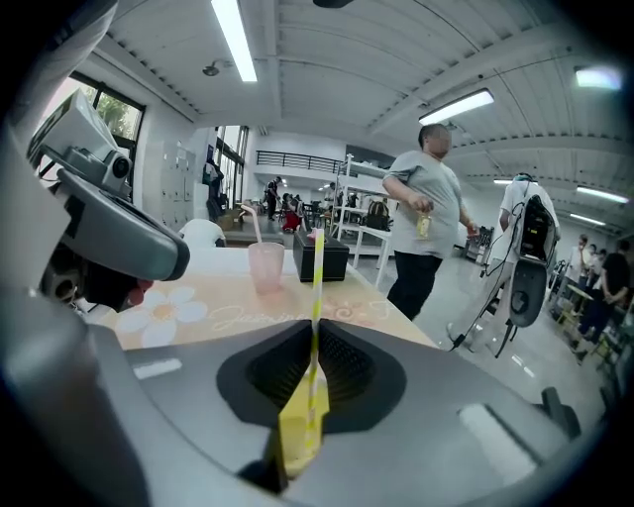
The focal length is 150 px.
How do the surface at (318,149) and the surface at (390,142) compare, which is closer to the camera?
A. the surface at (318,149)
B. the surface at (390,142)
B
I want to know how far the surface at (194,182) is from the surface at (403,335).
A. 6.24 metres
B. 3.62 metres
B
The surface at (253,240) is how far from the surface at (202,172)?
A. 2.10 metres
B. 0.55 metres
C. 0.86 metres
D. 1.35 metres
A
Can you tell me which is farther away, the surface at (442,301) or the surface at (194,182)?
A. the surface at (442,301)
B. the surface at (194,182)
B
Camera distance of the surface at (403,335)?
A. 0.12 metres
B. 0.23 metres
B
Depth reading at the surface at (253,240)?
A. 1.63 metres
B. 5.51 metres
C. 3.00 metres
C
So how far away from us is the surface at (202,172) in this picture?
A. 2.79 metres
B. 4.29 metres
A
